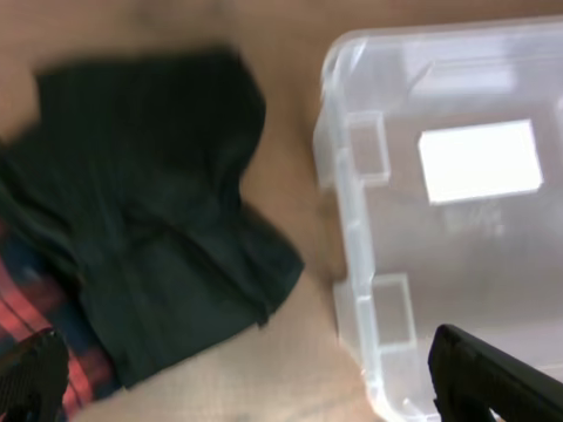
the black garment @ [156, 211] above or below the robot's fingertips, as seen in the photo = above
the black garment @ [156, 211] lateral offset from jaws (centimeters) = left: 8
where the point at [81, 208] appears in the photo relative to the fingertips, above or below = above
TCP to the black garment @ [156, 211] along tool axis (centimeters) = 24
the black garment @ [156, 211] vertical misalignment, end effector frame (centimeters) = down: 8
